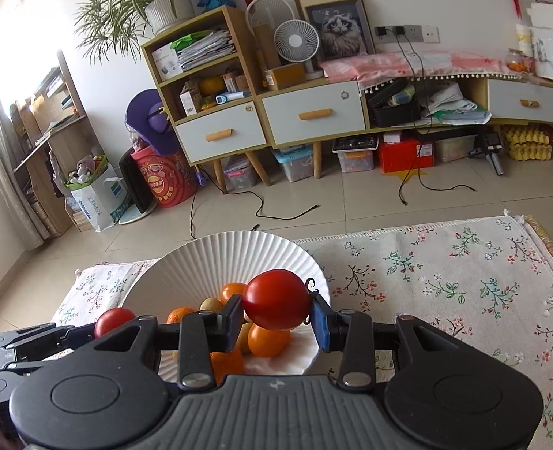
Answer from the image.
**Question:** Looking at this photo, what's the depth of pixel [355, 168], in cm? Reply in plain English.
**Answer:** The camera is separated from pixel [355, 168] by 108.1 centimetres.

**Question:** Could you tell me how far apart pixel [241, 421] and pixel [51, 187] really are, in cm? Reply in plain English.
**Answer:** A string stretched from pixel [241, 421] to pixel [51, 187] would measure 234.1 centimetres.

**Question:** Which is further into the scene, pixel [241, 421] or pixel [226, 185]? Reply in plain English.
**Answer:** Out of pixel [241, 421] and pixel [226, 185], the one further from the camera is pixel [226, 185].

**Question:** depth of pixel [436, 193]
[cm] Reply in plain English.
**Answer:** Along the camera's viewing axis, pixel [436, 193] is 83.9 centimetres out.

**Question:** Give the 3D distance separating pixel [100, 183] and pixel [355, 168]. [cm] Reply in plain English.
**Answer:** The Euclidean distance from pixel [100, 183] to pixel [355, 168] measures 133.7 centimetres.

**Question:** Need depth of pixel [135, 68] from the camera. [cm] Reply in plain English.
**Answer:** Along the camera's viewing axis, pixel [135, 68] is 108.5 centimetres out.

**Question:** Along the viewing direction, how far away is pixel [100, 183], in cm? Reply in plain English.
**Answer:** Seen from the camera, pixel [100, 183] lies at a depth of 129.9 centimetres.

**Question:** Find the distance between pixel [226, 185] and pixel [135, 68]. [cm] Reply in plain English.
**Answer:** Measured in 3D, the distance from pixel [226, 185] to pixel [135, 68] is 80.7 centimetres.

